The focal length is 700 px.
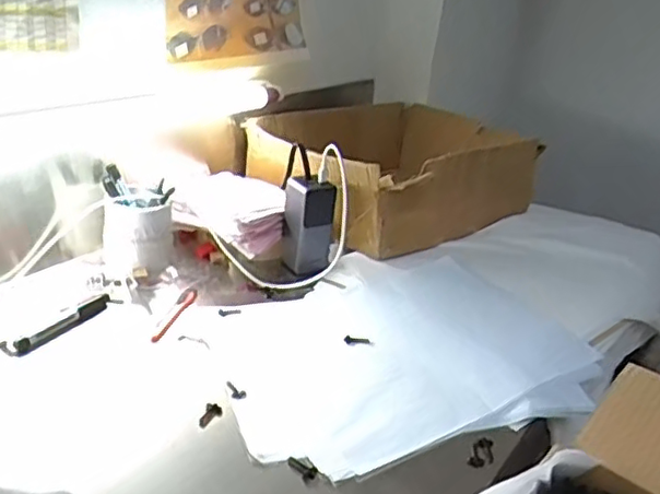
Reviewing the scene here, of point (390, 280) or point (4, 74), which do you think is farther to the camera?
point (390, 280)

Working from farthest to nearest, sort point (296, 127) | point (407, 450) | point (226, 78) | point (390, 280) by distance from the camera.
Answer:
point (296, 127), point (226, 78), point (390, 280), point (407, 450)

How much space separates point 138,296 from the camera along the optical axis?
87.4 centimetres

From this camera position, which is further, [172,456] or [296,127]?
[296,127]

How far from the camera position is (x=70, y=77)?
833 millimetres

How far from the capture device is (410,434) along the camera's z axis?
698mm

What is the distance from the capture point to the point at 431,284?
92.6 cm

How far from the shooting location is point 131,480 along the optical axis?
22.97 inches

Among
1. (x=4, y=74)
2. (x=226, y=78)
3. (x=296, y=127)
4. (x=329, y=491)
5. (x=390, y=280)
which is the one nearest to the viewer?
(x=329, y=491)

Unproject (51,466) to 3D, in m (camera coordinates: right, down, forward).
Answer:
(-0.236, 0.186, 0.590)

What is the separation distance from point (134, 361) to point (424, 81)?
89.1 cm

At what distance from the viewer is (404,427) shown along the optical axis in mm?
704

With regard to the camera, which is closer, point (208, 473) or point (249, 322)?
point (208, 473)

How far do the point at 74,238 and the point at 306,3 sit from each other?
2.766 ft

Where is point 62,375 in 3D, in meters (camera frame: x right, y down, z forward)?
(-0.270, 0.130, 0.704)

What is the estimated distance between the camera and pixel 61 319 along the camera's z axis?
2.552ft

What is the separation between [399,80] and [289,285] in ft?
2.27

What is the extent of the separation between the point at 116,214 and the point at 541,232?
69.8 centimetres

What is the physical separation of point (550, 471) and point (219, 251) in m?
0.55

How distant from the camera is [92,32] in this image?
84.5cm

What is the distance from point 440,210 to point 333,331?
0.33m

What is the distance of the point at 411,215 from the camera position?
1026 mm

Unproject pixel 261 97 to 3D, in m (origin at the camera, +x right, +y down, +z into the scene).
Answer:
(-0.108, -0.236, 1.104)
